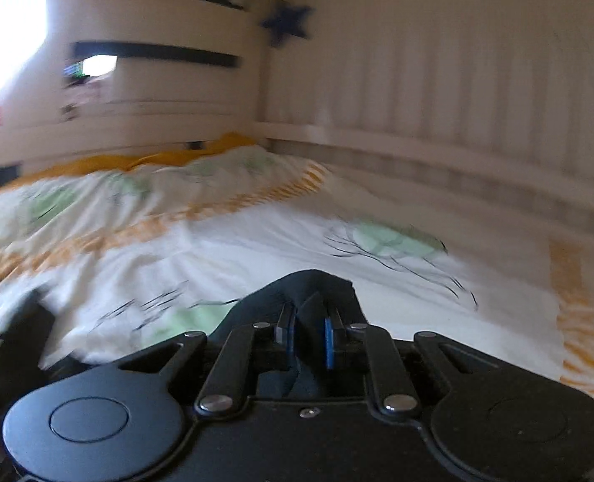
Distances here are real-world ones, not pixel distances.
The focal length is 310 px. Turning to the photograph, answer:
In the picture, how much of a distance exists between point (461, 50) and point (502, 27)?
0.570 feet

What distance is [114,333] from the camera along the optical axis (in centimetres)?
31.3

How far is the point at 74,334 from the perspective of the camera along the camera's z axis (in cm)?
29.2

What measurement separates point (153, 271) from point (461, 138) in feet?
2.96

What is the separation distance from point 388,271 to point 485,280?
18.3 centimetres

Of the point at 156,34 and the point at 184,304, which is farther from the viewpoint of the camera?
the point at 156,34

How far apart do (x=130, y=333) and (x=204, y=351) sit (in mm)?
301

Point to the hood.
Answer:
(314, 288)

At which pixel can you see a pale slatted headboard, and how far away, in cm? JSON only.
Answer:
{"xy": [452, 91], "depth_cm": 80.9}

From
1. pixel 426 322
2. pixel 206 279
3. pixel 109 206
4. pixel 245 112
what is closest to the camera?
pixel 426 322

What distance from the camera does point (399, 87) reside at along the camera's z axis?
0.92m

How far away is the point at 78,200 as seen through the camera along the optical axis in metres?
0.61

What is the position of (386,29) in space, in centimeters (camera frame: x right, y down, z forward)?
(30.6, -74.6, 88.4)

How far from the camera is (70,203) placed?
594 mm

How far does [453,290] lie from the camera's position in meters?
0.44

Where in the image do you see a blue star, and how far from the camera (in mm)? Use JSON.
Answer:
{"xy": [285, 21], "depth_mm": 1095}

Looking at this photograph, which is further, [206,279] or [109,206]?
[109,206]

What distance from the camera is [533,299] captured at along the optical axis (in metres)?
0.42

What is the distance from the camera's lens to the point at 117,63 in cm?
81.1

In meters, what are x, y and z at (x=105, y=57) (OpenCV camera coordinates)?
(-0.651, -0.615, 0.767)
